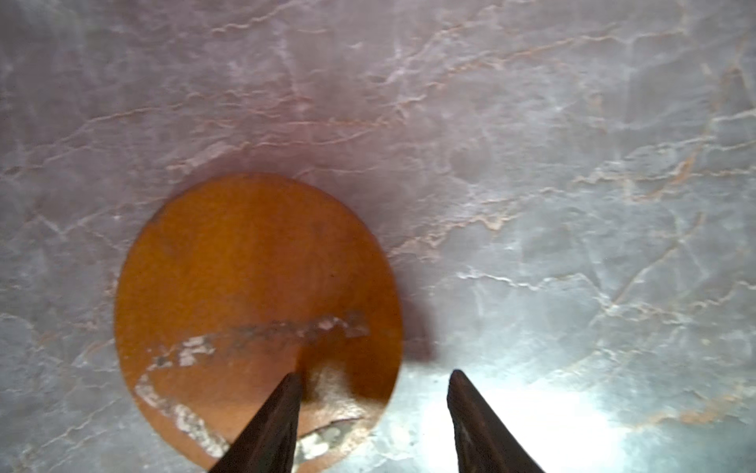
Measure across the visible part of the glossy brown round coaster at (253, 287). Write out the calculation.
Actual size ≈ 11.4 cm
Edge pixels: (113, 323), (402, 323)
Size in pixels = 402 - 113 = 289 px
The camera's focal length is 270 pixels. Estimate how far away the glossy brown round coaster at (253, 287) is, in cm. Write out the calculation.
Depth = focal length * actual size / size in pixels = 270 * 11.4 / 289 = 10.7 cm
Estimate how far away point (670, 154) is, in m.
0.097
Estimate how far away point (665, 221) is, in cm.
9.9
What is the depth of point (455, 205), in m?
0.103
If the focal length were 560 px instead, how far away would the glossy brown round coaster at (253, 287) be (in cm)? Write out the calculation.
Depth = focal length * actual size / size in pixels = 560 * 11.4 / 289 = 22.1 cm
